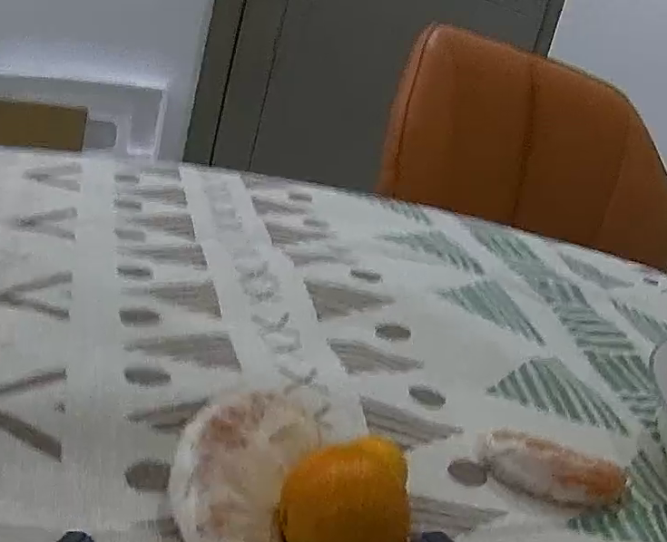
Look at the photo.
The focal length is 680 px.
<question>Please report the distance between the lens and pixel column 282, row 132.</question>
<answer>About 1724 mm from the camera.</answer>
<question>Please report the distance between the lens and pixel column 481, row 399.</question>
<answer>About 309 mm from the camera.</answer>
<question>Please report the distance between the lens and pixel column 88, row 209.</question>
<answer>About 387 mm from the camera.</answer>
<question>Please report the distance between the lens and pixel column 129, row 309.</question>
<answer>About 294 mm from the camera.</answer>
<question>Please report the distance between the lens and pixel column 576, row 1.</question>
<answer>About 1642 mm from the camera.</answer>
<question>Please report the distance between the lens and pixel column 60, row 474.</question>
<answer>About 198 mm from the camera.</answer>
